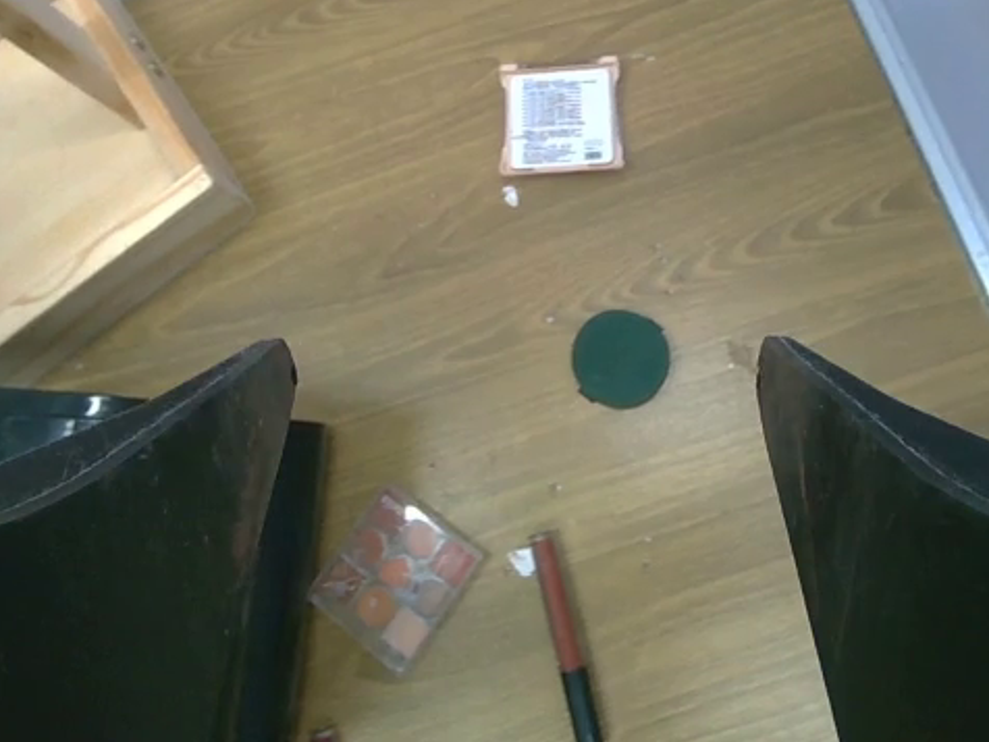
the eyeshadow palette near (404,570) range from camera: 42 centimeters
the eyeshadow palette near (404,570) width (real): 6 centimeters
